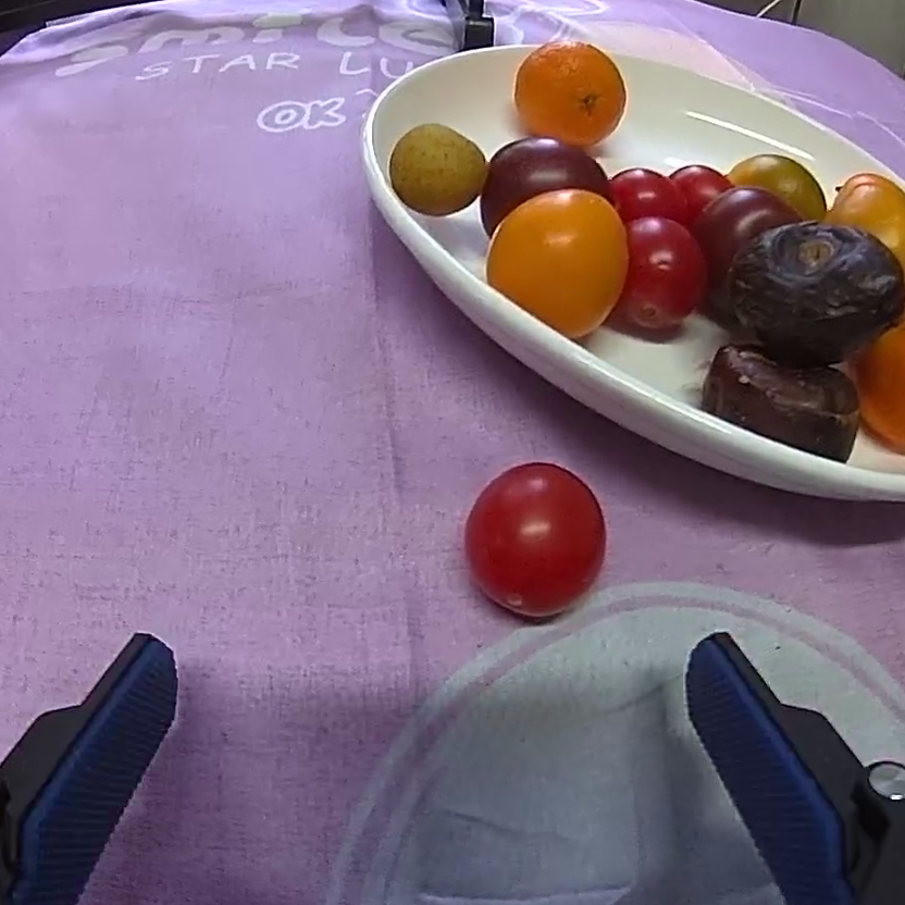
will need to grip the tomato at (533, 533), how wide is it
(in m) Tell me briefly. About 0.028 meters.
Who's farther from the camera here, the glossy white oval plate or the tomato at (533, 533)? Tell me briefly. The glossy white oval plate, by depth.
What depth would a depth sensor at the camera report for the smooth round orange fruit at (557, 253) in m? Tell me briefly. The smooth round orange fruit at (557, 253) sits about 0.148 meters away.
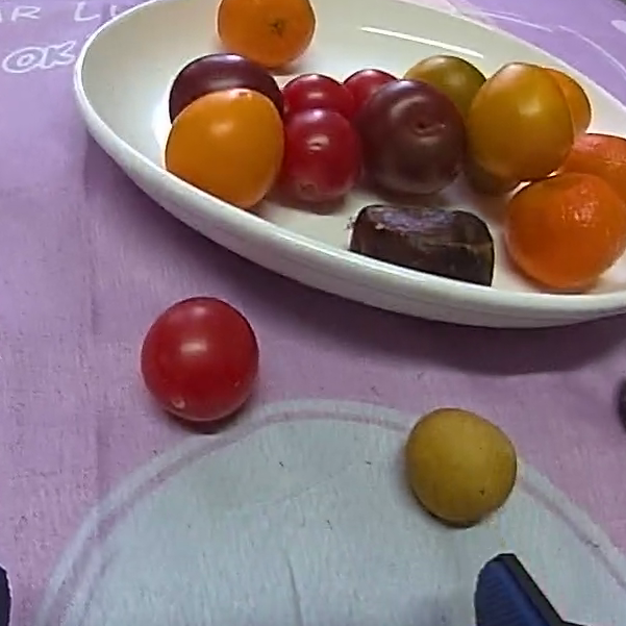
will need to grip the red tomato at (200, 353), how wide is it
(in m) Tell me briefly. About 0.028 meters.
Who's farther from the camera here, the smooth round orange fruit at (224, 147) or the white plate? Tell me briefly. The white plate, by depth.
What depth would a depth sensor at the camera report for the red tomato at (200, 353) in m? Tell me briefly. The red tomato at (200, 353) sits about 0.146 meters away.
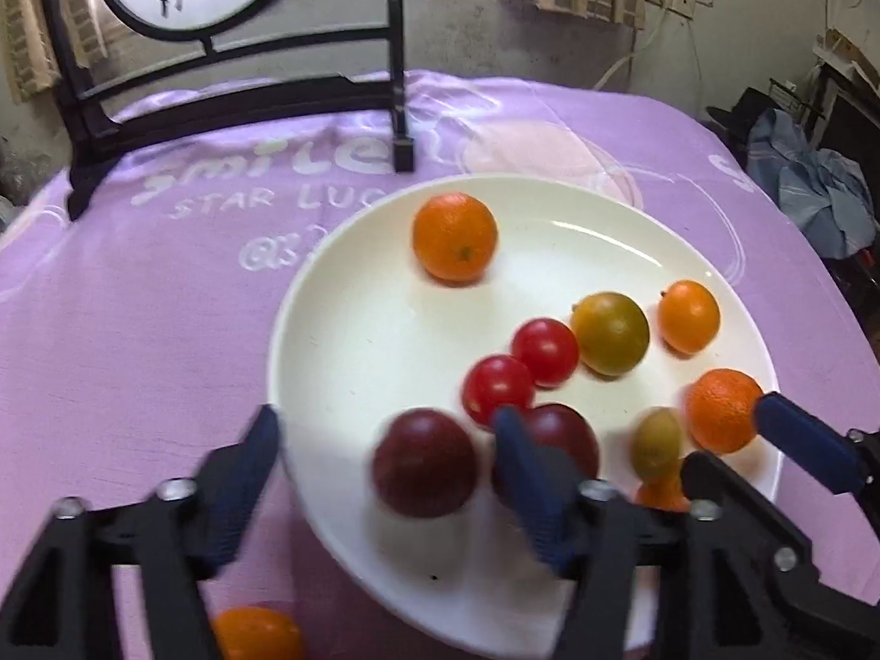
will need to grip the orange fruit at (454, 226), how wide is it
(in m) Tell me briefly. About 0.043 meters.
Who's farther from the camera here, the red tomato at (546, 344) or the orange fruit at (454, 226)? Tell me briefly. The orange fruit, by depth.
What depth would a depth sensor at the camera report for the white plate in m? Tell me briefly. The white plate sits about 0.187 meters away.
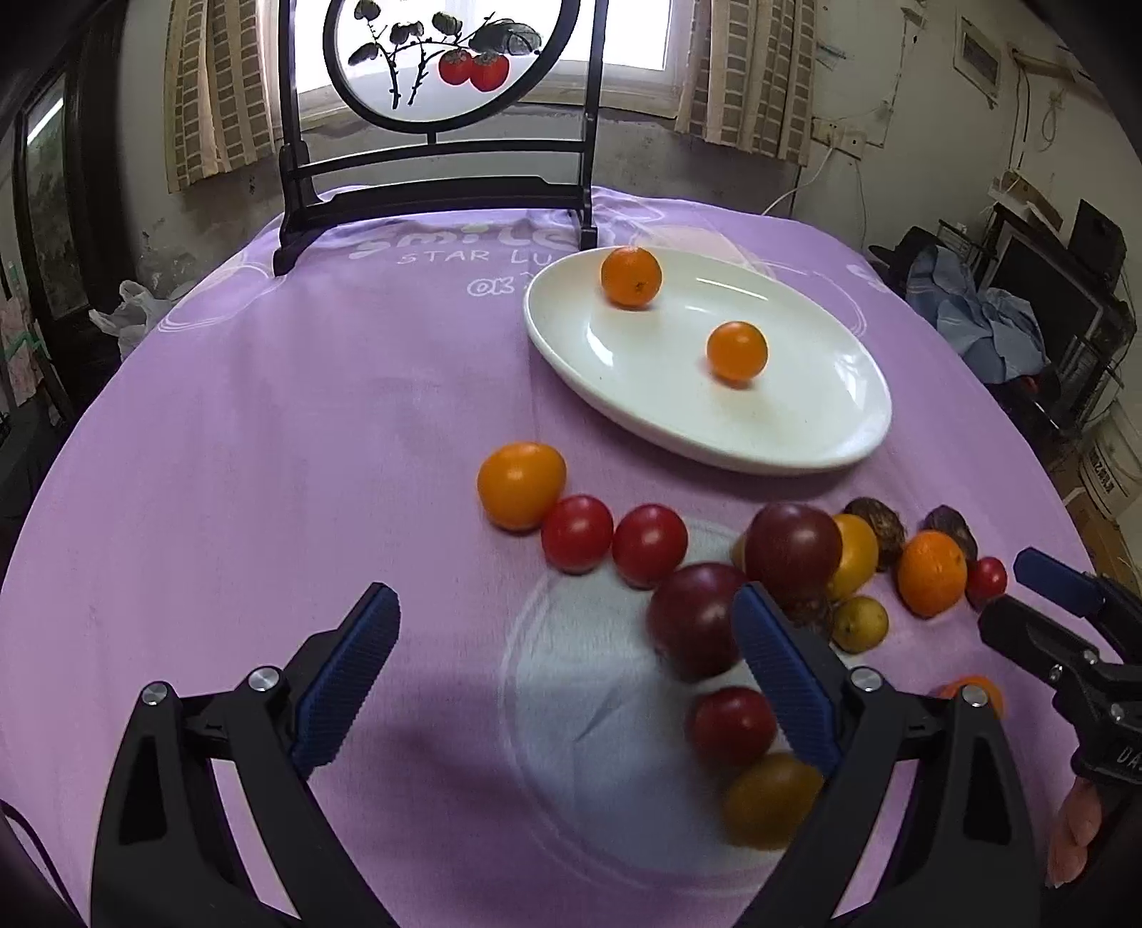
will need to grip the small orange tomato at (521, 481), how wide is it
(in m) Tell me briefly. About 0.035 meters.
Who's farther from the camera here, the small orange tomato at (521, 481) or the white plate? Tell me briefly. The white plate, by depth.
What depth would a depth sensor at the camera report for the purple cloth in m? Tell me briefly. The purple cloth sits about 0.208 meters away.
